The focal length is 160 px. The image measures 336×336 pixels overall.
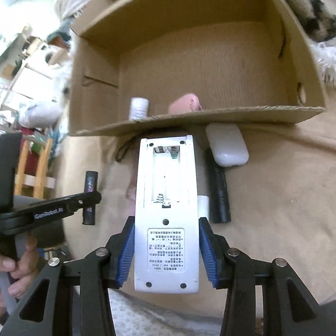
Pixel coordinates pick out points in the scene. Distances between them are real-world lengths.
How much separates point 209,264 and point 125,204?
6.70 inches

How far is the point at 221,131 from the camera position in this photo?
16.7 cm

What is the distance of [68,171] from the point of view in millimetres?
320

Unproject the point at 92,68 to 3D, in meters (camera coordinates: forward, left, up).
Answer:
(0.210, 0.120, 0.162)

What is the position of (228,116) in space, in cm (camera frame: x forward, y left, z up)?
(12.9, -5.2, 4.4)

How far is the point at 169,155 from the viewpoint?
0.13 m

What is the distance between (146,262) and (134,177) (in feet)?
0.49

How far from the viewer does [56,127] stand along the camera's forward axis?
1538mm

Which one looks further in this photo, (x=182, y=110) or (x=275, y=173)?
(x=182, y=110)

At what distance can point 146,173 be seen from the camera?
120 millimetres

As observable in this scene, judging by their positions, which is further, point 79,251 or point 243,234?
point 79,251

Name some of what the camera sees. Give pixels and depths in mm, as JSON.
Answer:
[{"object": "white case", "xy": [227, 148], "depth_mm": 158}, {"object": "black cylinder", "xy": [219, 195], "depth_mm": 163}, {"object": "white remote control", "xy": [166, 208], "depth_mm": 106}]

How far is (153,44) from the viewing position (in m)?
0.22

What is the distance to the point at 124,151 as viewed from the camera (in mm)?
246

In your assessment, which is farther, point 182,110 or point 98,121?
point 98,121

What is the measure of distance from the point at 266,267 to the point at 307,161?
0.443ft

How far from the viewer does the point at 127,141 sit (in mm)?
248

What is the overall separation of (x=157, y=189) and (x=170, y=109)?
0.14 m
